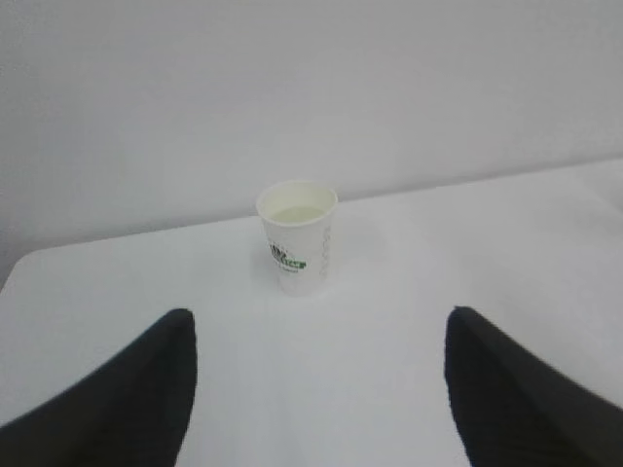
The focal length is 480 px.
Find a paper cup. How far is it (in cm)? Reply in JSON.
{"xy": [297, 236], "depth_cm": 48.3}
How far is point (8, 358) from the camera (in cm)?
50.6
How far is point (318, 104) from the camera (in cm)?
62.8
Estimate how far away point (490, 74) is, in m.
0.650
